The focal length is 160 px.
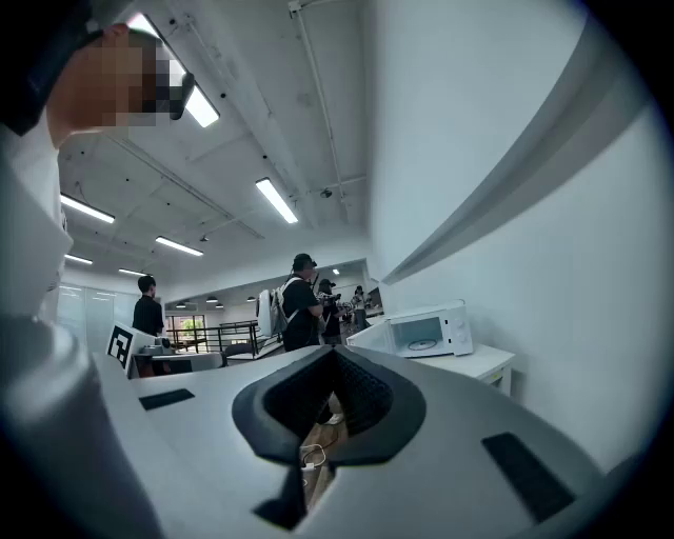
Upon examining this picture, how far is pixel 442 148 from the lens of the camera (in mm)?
613

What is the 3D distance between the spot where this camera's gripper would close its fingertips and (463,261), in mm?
1205

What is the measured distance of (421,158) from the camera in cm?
83.8

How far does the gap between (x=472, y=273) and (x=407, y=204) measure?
796 mm

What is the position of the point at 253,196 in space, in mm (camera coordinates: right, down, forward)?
(-1699, -1484, 2842)

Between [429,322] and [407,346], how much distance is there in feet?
0.731

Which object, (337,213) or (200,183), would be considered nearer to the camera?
(200,183)

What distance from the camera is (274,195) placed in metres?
2.237

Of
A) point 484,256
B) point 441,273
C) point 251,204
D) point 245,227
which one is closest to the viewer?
point 484,256

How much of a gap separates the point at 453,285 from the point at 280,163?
9.016ft

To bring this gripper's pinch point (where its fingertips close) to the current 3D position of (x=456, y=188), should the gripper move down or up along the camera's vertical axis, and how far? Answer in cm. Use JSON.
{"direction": "up", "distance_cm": 45.2}

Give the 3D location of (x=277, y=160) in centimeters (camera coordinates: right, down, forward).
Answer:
(-90.9, -166.3, 206.6)

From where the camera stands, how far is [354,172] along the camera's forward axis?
96.03 inches

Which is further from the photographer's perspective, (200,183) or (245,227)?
(245,227)

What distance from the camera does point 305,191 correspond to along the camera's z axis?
2824mm

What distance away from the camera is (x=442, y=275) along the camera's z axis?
1.256 meters

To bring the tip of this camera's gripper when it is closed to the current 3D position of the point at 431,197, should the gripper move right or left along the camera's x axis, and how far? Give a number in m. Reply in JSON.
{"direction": "right", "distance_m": 0.612}

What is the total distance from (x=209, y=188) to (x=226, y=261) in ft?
8.345

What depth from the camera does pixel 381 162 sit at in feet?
5.236

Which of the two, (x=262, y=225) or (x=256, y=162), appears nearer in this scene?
(x=256, y=162)

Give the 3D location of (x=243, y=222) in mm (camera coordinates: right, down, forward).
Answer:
(-2340, -1175, 3574)

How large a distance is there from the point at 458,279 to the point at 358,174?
2.316 meters

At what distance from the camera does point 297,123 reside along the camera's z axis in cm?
159.7

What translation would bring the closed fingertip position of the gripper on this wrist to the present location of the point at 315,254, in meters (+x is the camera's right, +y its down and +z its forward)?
(-0.568, -0.455, 4.052)

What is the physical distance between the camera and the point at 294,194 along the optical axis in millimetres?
2885

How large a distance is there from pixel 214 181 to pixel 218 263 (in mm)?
2916

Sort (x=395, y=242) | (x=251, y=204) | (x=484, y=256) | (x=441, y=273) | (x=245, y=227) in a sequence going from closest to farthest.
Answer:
1. (x=484, y=256)
2. (x=441, y=273)
3. (x=395, y=242)
4. (x=251, y=204)
5. (x=245, y=227)
